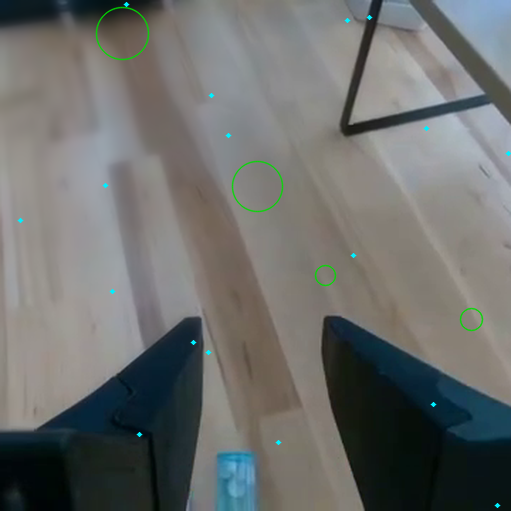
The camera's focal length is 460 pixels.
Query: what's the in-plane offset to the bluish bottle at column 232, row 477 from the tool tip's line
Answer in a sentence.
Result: Shift 0.008 m to the left and 0.148 m down.
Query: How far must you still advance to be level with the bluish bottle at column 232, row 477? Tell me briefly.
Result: 0.098 m.
